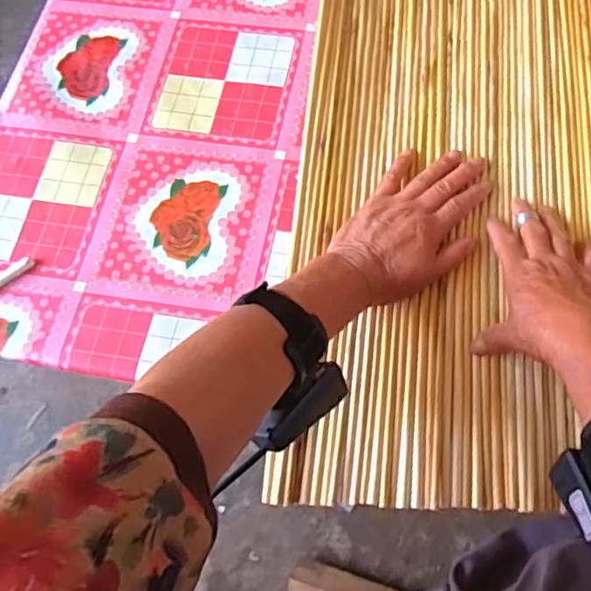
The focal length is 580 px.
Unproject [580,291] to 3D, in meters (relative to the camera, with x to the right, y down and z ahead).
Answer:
(0.200, -0.003, 0.383)

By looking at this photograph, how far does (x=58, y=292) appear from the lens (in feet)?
1.874

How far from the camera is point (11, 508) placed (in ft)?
0.831

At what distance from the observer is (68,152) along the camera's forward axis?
1.977 feet

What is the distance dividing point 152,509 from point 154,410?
43mm

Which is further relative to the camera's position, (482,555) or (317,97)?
(317,97)

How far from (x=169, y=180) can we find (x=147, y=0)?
8.65 inches

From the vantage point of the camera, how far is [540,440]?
1.453ft

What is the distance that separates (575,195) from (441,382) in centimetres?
20.0

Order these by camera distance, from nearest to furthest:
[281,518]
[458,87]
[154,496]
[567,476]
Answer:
1. [154,496]
2. [567,476]
3. [458,87]
4. [281,518]

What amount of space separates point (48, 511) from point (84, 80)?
1.586 ft

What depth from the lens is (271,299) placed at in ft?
1.303

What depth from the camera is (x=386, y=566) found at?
751 mm

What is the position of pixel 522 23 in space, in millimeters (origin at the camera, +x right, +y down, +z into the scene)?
(225, -271, 512)

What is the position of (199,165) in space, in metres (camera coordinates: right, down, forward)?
(-0.088, -0.128, 0.568)

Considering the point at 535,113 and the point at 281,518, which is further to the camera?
the point at 281,518

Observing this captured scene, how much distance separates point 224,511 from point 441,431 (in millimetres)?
428

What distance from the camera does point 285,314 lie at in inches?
15.50

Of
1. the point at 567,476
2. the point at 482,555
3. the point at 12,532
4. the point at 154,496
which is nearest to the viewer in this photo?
the point at 12,532

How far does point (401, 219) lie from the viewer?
0.471 m

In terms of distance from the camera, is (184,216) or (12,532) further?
(184,216)

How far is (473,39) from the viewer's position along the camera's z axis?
0.523 metres

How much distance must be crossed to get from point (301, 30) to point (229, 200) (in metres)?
0.196
